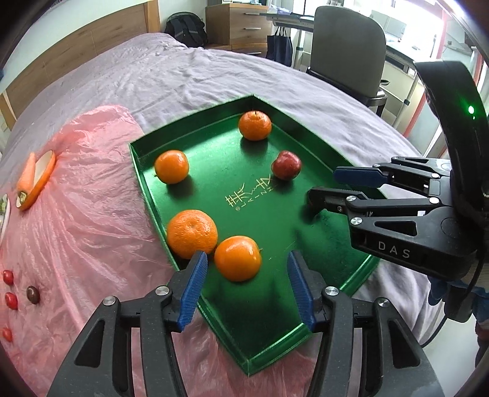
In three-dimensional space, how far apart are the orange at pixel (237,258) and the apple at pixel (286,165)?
114mm
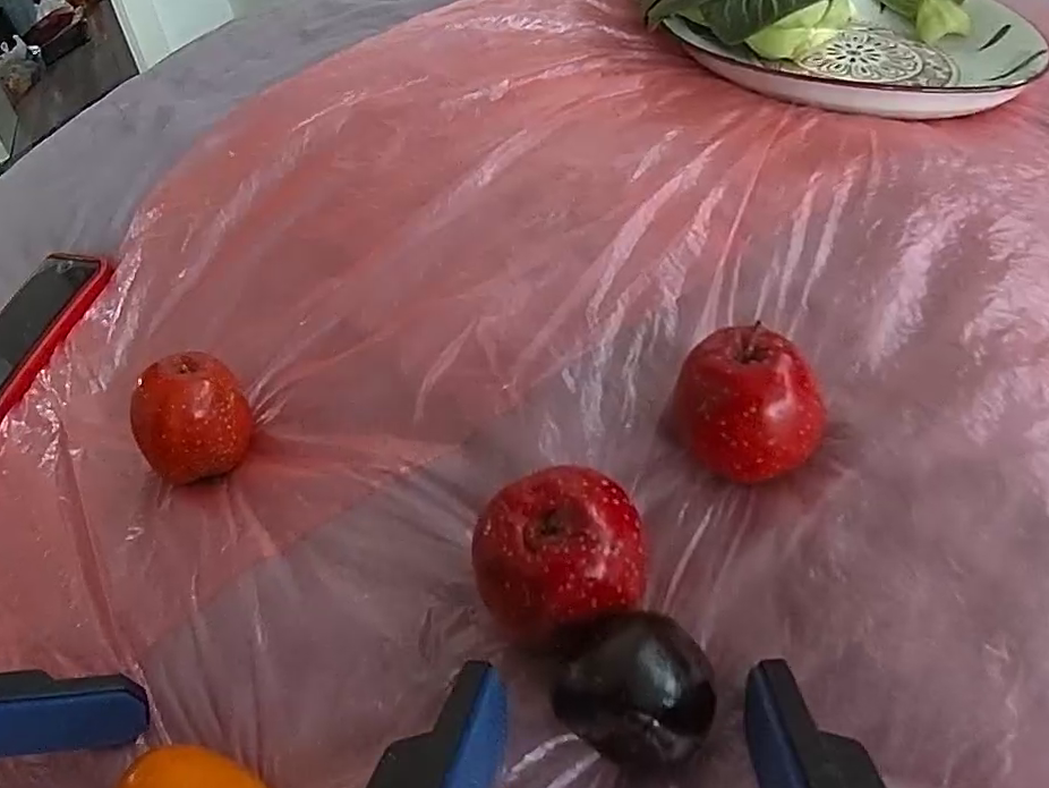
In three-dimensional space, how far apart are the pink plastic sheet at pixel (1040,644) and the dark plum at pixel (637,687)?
79mm
